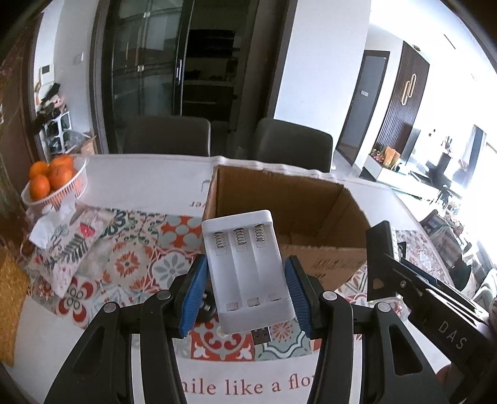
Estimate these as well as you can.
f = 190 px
Would a coin placed midway between the white battery charger and the printed fabric pouch be on the right of the printed fabric pouch in the photo?
a: yes
b: no
a
If I put my fingers on the right side of the printed fabric pouch, from the camera's view, are they between the printed fabric pouch and the white battery charger?
a: yes
b: no
a
